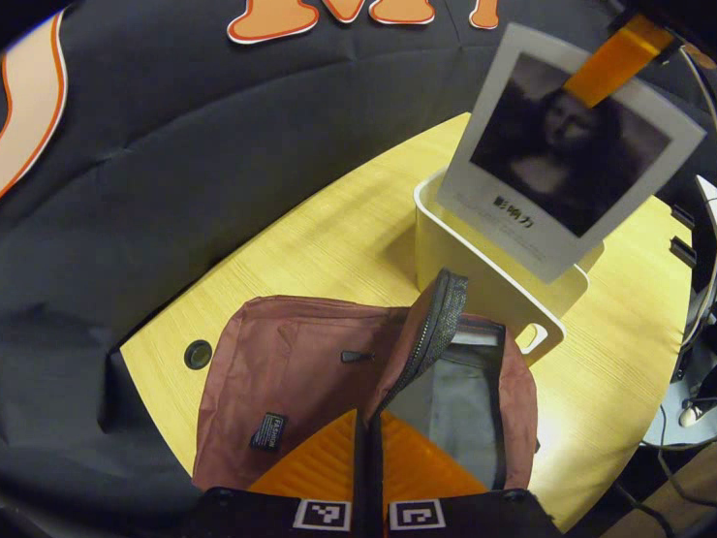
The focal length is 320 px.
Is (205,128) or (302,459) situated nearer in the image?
(302,459)

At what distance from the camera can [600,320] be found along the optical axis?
385 mm

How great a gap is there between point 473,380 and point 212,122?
45.3cm

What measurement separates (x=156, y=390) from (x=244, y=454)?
253 millimetres

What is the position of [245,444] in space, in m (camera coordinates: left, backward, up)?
(0.117, -0.255, -0.202)

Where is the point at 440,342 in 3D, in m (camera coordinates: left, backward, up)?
(-0.037, -0.132, -0.037)

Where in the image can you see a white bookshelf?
(485, 278)

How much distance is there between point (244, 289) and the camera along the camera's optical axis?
487 millimetres

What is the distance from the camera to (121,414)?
35.2 centimetres

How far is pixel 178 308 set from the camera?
18.56 inches

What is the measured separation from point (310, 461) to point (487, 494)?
62 millimetres

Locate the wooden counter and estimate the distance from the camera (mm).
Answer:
[339, 229], 551 mm

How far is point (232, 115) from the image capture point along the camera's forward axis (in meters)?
0.312

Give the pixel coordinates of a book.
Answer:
(564, 150)

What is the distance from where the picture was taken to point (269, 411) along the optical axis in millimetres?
282

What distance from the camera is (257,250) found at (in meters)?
0.534

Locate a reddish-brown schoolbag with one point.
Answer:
[282,375]

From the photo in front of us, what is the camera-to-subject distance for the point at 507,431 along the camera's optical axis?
268 millimetres

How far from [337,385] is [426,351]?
20.7 centimetres

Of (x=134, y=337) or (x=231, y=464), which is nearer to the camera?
(x=231, y=464)

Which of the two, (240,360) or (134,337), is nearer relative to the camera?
(240,360)
